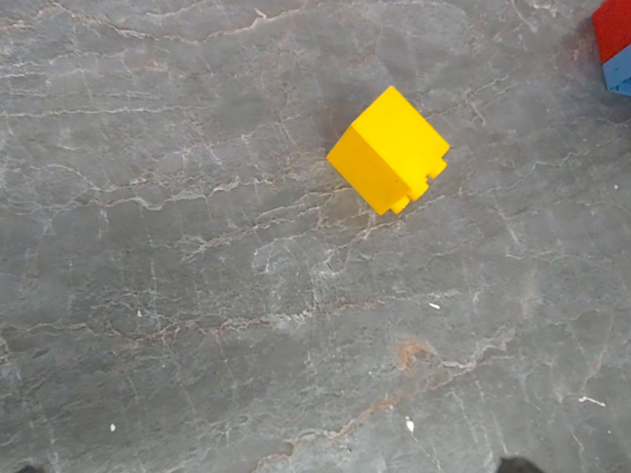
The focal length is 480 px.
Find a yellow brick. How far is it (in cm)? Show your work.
Location: (387, 152)
Endpoints: (357, 119), (425, 191)
Size in the image = sqrt((425 - 357)^2 + (191 - 119)^2) = 99 px
True size ≈ 4.3 cm
Distance = focal length * true size / size in the image = 480 * 4.3 / 99 = 20.8 cm
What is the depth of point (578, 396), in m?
0.23
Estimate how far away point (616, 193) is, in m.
0.28
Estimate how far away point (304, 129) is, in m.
0.24
